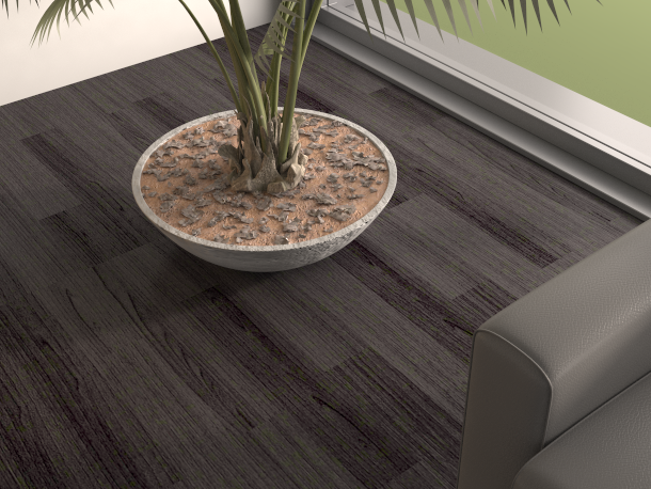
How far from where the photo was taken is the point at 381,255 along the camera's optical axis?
228 cm

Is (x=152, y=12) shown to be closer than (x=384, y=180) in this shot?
No

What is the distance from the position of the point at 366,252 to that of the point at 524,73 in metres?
1.06

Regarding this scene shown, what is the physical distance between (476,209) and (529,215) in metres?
0.14

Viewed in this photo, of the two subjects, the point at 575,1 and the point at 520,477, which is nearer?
the point at 520,477

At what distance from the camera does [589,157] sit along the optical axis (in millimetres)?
2557

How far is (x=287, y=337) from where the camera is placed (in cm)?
205

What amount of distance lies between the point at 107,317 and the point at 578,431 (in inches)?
45.4

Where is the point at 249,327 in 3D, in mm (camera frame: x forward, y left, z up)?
(2078, 166, -178)

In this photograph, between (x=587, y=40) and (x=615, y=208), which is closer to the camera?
(x=615, y=208)

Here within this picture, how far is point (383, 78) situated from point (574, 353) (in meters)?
1.89

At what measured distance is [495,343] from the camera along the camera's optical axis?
4.20 ft

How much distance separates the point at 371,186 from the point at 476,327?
1.31ft

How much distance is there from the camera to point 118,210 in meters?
2.43

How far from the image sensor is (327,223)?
2073mm

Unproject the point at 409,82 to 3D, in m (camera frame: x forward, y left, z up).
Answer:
(2.95, -0.26, 0.51)

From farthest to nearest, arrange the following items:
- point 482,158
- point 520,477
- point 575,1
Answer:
point 575,1
point 482,158
point 520,477

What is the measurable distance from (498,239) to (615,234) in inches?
11.5

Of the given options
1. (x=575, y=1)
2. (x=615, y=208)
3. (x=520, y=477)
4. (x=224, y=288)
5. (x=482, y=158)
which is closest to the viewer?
(x=520, y=477)

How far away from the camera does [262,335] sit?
2056 mm

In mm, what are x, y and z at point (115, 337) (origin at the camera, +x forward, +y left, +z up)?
(2051, 449, -198)

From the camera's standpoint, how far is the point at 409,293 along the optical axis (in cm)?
217

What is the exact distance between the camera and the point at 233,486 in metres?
1.74
